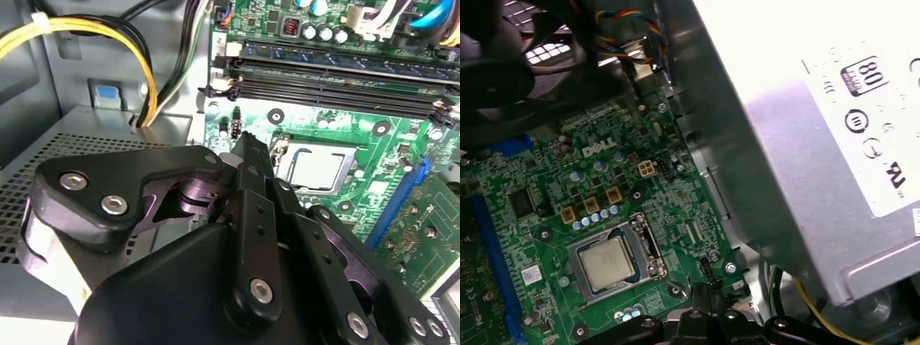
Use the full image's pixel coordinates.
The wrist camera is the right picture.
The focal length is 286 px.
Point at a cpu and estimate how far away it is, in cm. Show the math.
Position in the image: (605, 262)
Opposite edges: (597, 241), (615, 285)
Size in pixels = sqrt((615 - 597)^2 + (285 - 241)^2) = 48 px
Real size ≈ 3.4 cm
Depth = focal length * real size / size in pixels = 286 * 3.4 / 48 = 20.3 cm
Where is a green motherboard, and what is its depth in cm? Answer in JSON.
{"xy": [539, 187], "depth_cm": 21.8}
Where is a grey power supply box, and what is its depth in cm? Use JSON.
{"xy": [833, 143], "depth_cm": 7.5}
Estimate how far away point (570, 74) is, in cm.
15.6
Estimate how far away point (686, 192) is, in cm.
21.6
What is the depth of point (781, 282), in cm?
21.7
